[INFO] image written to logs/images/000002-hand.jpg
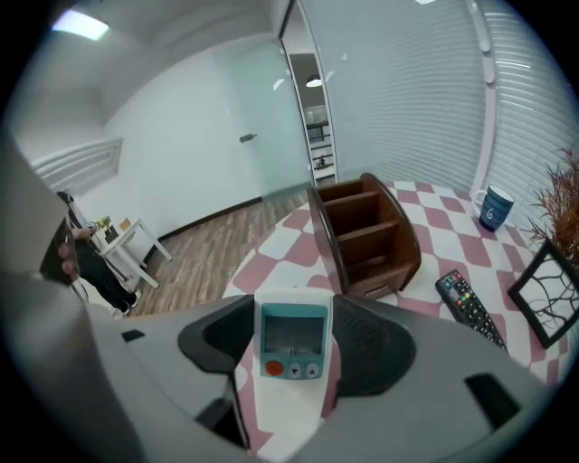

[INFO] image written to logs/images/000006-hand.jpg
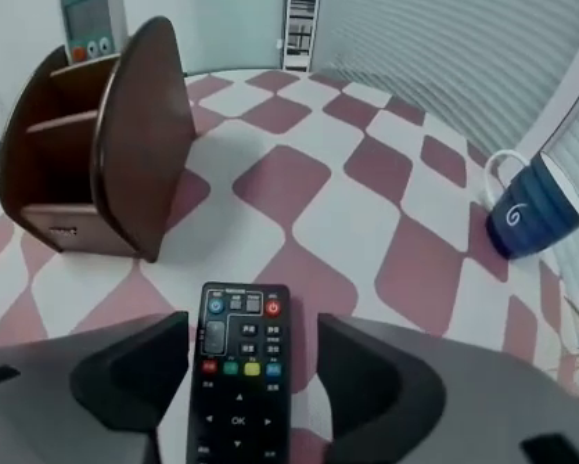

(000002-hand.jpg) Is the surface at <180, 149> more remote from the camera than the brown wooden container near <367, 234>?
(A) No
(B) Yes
B
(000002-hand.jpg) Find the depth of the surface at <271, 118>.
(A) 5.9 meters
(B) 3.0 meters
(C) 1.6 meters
C
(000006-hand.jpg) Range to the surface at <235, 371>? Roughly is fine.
0.1 meters
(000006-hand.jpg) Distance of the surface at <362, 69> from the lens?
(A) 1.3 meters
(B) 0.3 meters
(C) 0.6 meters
C
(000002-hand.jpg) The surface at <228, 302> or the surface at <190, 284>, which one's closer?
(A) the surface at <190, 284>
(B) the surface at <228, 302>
B
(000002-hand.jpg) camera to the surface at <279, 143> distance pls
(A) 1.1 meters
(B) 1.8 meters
B
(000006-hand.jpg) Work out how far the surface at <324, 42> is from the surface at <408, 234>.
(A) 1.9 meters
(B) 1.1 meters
B
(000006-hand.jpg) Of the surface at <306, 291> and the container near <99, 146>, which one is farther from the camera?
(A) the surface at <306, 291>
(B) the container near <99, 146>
A
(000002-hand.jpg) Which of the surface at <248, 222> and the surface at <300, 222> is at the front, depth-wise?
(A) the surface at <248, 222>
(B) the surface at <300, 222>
B
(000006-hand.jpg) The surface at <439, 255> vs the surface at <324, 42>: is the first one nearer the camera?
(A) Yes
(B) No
A
